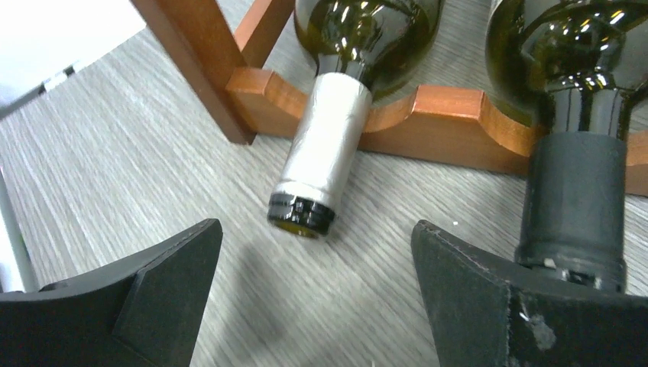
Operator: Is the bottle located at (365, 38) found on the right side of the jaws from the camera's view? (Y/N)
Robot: Y
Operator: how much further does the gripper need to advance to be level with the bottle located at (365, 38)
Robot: 6 cm
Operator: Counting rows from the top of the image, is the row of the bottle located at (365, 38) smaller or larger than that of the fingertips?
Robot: smaller
